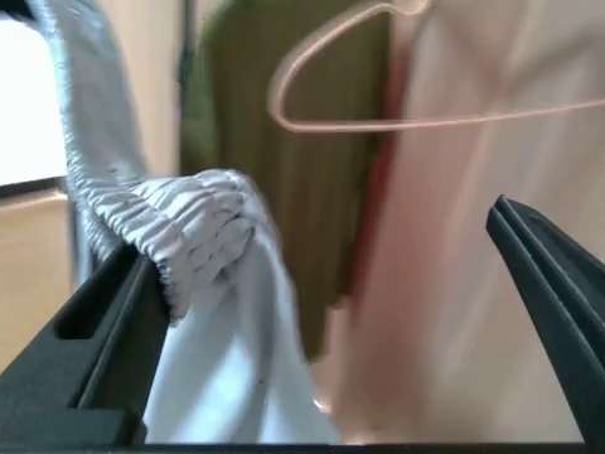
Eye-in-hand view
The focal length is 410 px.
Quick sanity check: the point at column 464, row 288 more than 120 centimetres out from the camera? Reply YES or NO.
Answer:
NO
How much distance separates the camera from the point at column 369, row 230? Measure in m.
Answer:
0.689
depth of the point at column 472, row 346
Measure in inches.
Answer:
24.5
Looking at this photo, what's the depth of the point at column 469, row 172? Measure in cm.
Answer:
53.0
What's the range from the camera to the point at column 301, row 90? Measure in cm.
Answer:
55.8
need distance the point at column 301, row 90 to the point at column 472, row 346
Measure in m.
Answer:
0.465
